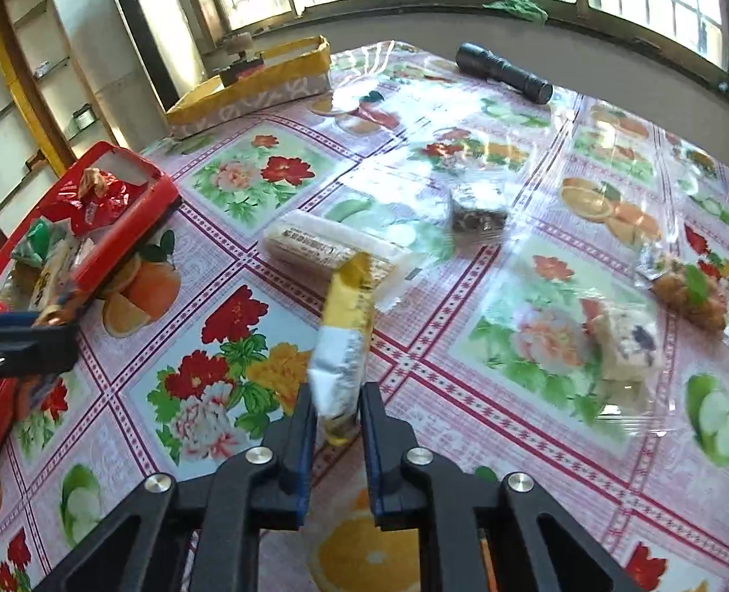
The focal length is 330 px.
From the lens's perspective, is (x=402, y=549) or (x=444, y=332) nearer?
(x=402, y=549)

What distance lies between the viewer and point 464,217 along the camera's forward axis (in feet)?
0.600

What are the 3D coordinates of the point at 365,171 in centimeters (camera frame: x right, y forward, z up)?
(0.2, 24.1, 9.5)

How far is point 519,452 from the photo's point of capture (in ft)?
0.358

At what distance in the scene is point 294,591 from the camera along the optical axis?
84 millimetres

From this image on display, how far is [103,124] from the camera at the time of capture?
1267 mm

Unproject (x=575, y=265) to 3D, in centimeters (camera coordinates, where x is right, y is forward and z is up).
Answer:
(12.1, 16.1, 1.9)

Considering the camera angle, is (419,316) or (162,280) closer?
(419,316)

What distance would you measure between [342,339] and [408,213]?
0.420 feet

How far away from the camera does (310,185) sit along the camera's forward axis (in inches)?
9.19

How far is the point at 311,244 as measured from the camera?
172mm

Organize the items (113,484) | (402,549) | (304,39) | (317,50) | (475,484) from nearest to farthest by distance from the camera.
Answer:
(475,484) < (402,549) < (113,484) < (317,50) < (304,39)

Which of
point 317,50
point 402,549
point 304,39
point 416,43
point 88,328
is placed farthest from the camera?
point 416,43

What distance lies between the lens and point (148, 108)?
1.541m

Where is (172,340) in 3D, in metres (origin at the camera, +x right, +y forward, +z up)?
(-0.111, 0.167, -0.025)

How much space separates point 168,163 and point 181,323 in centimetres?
19.6

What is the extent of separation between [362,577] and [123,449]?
0.136 metres

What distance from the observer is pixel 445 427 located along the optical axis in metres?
0.121

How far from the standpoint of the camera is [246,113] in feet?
0.968

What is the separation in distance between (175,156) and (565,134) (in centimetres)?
39.8

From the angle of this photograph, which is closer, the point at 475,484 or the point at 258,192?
the point at 475,484

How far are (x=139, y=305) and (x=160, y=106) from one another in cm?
192.0

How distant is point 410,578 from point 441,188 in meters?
0.222
